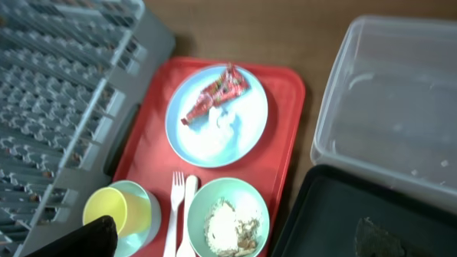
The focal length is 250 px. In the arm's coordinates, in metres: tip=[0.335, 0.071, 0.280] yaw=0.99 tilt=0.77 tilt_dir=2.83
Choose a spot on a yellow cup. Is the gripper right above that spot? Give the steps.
Yellow cup: at (112, 202)
Where the gripper would land: (285, 219)
Error right in the image ≈ -0.255 m
Error up in the image ≈ 0.023 m
Image right, in the arm's axes = (cos(yaw), sin(yaw)) = (cos(0.99), sin(0.99)) = (0.549, 0.836)
Image up, in the arm's axes = (-sin(yaw), cos(yaw)) = (-0.836, 0.549)
Move = error right × image right + error up × image up = -0.255 × (0.549, 0.836) + 0.023 × (-0.836, 0.549) = (-0.159, -0.201) m
Target = tip + move = (0.335, 0.071) + (-0.159, -0.201) = (0.176, -0.130) m
Distance to move = √((-0.159)² + (-0.201)²) = 0.256 m
Lined up (within 0.02 m)? 0.256 ≥ 0.02, so no
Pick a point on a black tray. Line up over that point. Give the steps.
Black tray: at (339, 199)
Where the gripper would land: (285, 219)
Error right in the image ≈ 0.075 m
Error up in the image ≈ 0.026 m
Image right, in the arm's axes = (cos(yaw), sin(yaw)) = (cos(0.99), sin(0.99)) = (0.549, 0.836)
Image up, in the arm's axes = (-sin(yaw), cos(yaw)) = (-0.836, 0.549)
Move = error right × image right + error up × image up = 0.075 × (0.549, 0.836) + 0.026 × (-0.836, 0.549) = (0.019, 0.077) m
Target = tip + move = (0.335, 0.071) + (0.019, 0.077) = (0.354, 0.148) m
Distance to move = √(0.019² + 0.077²) = 0.079 m
Already lined up (within 0.02 m)? 0.079 ≥ 0.02, so no
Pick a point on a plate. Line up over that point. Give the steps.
Plate: at (208, 154)
Where the gripper would land: (285, 219)
Error right in the image ≈ -0.124 m
Error up in the image ≈ 0.104 m
Image right, in the arm's axes = (cos(yaw), sin(yaw)) = (cos(0.99), sin(0.99)) = (0.549, 0.836)
Image up, in the arm's axes = (-sin(yaw), cos(yaw)) = (-0.836, 0.549)
Move = error right × image right + error up × image up = -0.124 × (0.549, 0.836) + 0.104 × (-0.836, 0.549) = (-0.155, -0.047) m
Target = tip + move = (0.335, 0.071) + (-0.155, -0.047) = (0.180, 0.024) m
Distance to move = √((-0.155)² + (-0.047)²) = 0.162 m
Already lined up (within 0.02 m)? 0.162 ≥ 0.02, so no
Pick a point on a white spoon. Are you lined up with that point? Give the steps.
White spoon: at (185, 253)
Where the gripper would land: (285, 219)
Error right in the image ≈ -0.156 m
Error up in the image ≈ -0.051 m
Image right, in the arm's axes = (cos(yaw), sin(yaw)) = (cos(0.99), sin(0.99)) = (0.549, 0.836)
Image up, in the arm's axes = (-sin(yaw), cos(yaw)) = (-0.836, 0.549)
Move = error right × image right + error up × image up = -0.156 × (0.549, 0.836) + (-0.051) × (-0.836, 0.549) = (-0.043, -0.158) m
Target = tip + move = (0.335, 0.071) + (-0.043, -0.158) = (0.292, -0.087) m
Distance to move = √((-0.043)² + (-0.158)²) = 0.164 m
Lined up (within 0.02 m)? 0.164 ≥ 0.02, so no
